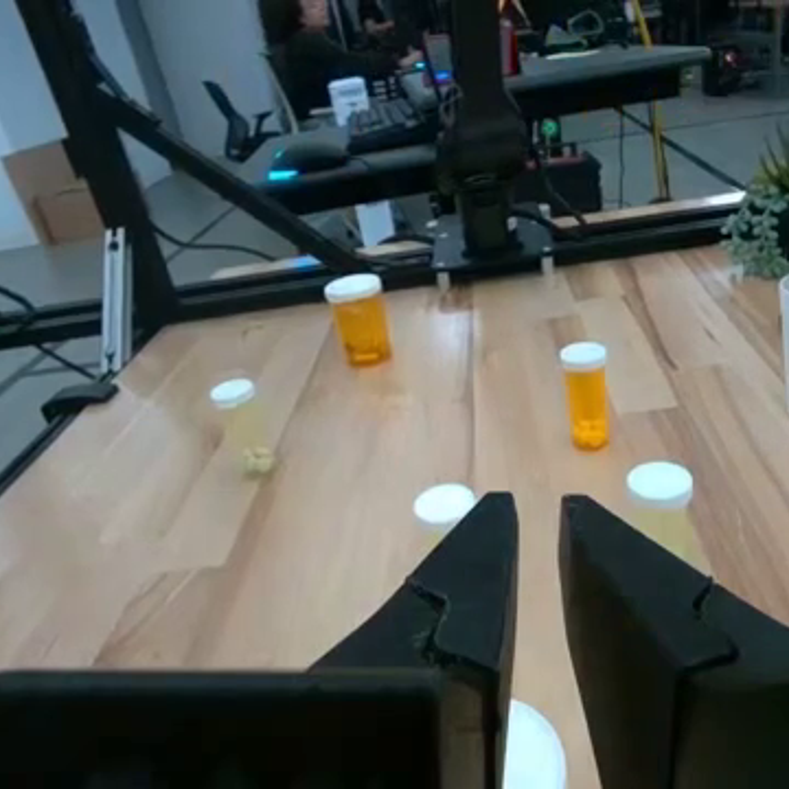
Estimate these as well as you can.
how much left or right till im lined up with the white cap near x=660, y=481
[centimetres]
Right: 6.2 cm.
how far in front of the tool tip is the white cap near x=660, y=481, along the approach
[centimetres]
16.7 cm.
